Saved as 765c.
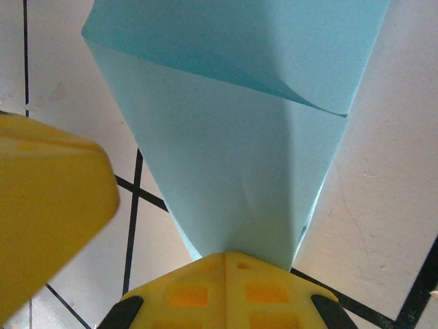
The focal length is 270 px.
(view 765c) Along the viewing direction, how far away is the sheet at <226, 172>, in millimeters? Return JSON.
{"answer_mm": 88}
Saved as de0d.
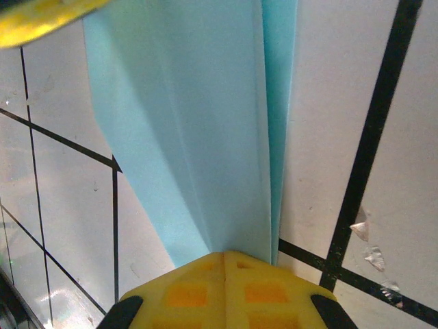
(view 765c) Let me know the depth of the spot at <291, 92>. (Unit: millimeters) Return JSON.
{"answer_mm": 73}
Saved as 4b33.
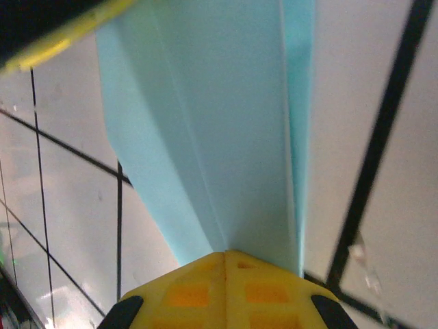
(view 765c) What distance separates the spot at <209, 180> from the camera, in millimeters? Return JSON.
{"answer_mm": 92}
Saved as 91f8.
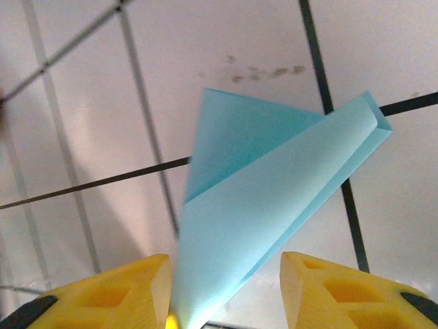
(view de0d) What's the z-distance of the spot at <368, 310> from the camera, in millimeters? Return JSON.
{"answer_mm": 68}
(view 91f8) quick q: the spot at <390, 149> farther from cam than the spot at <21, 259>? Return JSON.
{"answer": false}
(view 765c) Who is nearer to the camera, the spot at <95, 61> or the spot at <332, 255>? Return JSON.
{"answer": "spot at <332, 255>"}
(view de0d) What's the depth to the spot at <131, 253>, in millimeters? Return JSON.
{"answer_mm": 132}
